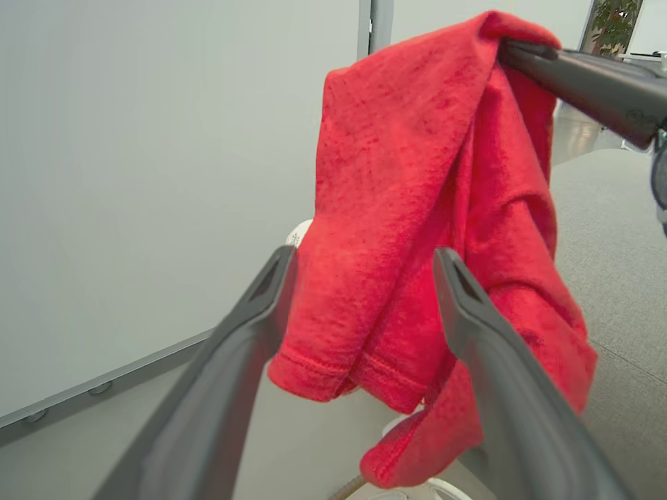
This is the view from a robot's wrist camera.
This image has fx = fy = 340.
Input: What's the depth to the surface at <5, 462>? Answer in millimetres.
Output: 500
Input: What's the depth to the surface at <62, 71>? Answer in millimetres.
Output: 442
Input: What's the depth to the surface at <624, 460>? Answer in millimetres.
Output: 307
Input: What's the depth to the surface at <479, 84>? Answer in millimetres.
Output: 143
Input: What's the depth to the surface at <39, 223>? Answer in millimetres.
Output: 495
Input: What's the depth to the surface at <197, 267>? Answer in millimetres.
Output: 669
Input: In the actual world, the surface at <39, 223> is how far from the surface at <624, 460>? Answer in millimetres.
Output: 782
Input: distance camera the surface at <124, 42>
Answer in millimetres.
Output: 467
